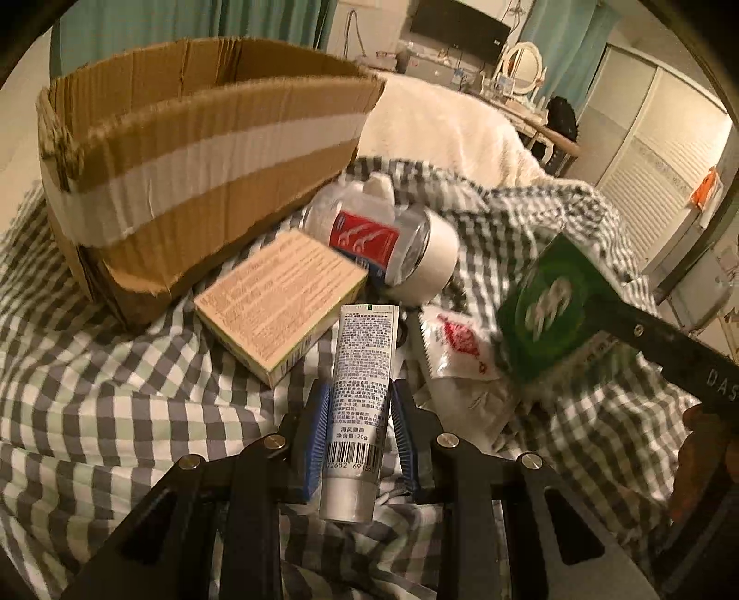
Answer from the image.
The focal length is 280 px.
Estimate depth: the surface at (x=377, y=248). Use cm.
19.7
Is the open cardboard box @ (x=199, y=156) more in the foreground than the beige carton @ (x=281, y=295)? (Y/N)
Y.
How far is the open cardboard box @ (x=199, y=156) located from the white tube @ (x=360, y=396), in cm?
13.0
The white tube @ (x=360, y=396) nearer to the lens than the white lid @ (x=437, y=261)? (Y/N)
Y.
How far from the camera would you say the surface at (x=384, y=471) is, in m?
0.151
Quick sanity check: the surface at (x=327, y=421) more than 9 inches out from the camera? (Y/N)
N.
